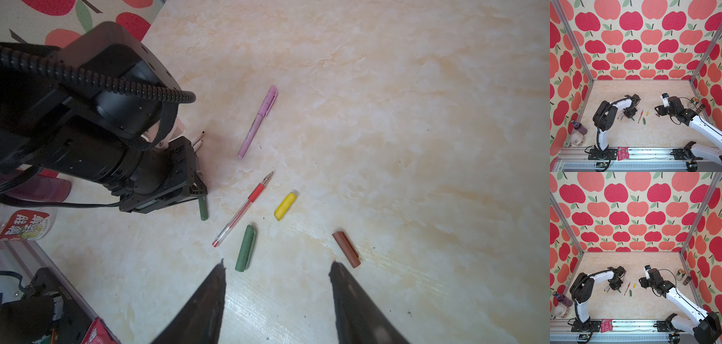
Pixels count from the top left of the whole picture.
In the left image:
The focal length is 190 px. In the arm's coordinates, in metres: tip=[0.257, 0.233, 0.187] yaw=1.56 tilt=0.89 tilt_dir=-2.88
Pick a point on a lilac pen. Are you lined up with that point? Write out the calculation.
Lilac pen: at (258, 122)
Spot straight below the gripper: (318, 256)
Error right in the image ≈ -0.085 m
Error up in the image ≈ 0.201 m
Image right, in the arm's axes = (cos(yaw), sin(yaw)) = (cos(1.56), sin(1.56)) = (0.011, 1.000)
Image up, in the arm's axes = (-sin(yaw), cos(yaw)) = (-1.000, 0.011)
Move = error right × image right + error up × image up = -0.085 × (0.011, 1.000) + 0.201 × (-1.000, 0.011) = (-0.202, -0.083) m
Goal = tip + move = (0.257, 0.233) + (-0.202, -0.083) = (0.055, 0.150) m
Distance to move = √((-0.202)² + (-0.083)²) = 0.218 m
Lined up (within 0.02 m)? 0.218 ≥ 0.02, so no
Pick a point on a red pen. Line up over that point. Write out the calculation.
Red pen: at (243, 208)
Spot straight below the gripper: (318, 256)
Error right in the image ≈ -0.108 m
Error up in the image ≈ 0.063 m
Image right, in the arm's axes = (cos(yaw), sin(yaw)) = (cos(1.56), sin(1.56)) = (0.011, 1.000)
Image up, in the arm's axes = (-sin(yaw), cos(yaw)) = (-1.000, 0.011)
Move = error right × image right + error up × image up = -0.108 × (0.011, 1.000) + 0.063 × (-1.000, 0.011) = (-0.064, -0.107) m
Goal = tip + move = (0.257, 0.233) + (-0.064, -0.107) = (0.193, 0.126) m
Distance to move = √((-0.064)² + (-0.107)²) = 0.125 m
Lined up before the move (within 0.02 m)? 0.125 ≥ 0.02, so no
